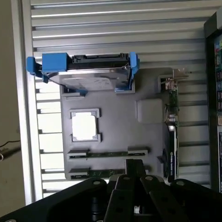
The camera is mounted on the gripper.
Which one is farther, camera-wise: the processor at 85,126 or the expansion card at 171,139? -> The processor.
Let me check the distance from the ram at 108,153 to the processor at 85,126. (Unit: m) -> 0.068 m.
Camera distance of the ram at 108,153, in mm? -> 345 mm.
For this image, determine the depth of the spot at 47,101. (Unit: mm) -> 364 mm.
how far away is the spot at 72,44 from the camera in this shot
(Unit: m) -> 0.359 m.
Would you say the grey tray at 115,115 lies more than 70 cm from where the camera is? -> No.
